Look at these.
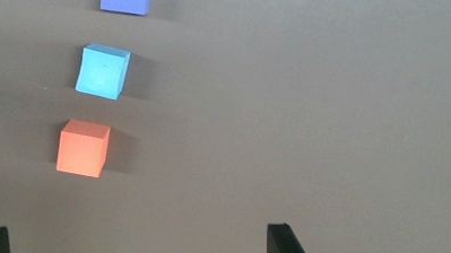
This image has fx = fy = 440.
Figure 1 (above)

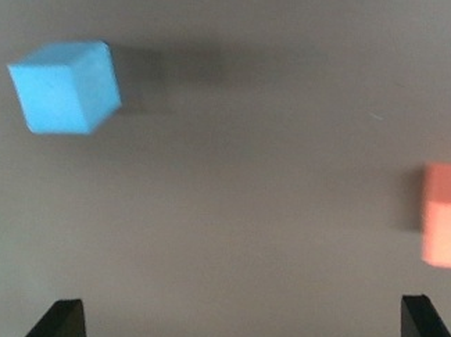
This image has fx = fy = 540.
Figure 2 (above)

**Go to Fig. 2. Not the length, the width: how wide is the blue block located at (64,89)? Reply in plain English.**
Best guess: 8.2 centimetres.

